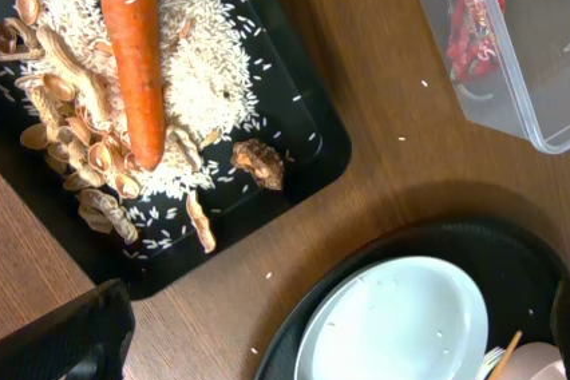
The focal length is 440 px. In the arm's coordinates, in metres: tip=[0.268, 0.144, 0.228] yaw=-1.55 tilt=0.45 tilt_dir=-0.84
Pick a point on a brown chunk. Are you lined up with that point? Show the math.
Brown chunk: at (257, 159)
Going straight down, the gripper lands at: (232, 143)
Gap right in the picture ≈ 0.015 m
Gap up in the picture ≈ -0.010 m
Picture right, in the arm's axes = (cos(yaw), sin(yaw)) = (cos(-1.55), sin(-1.55)) = (0.021, -1.000)
Picture up, in the arm's axes = (-sin(yaw), cos(yaw)) = (1.000, 0.021)
Move = gap right * picture right + gap up * picture up = 0.015 * (0.021, -1.000) + (-0.010) * (1.000, 0.021) = (-0.010, -0.015) m
Goal = tip + move = (0.268, 0.144) + (-0.010, -0.015) = (0.258, 0.129) m
Distance to move = sqrt((-0.010)^2 + (-0.015)^2) = 0.018 m
Lined up (within 0.02 m)? 0.018 < 0.02, so yes
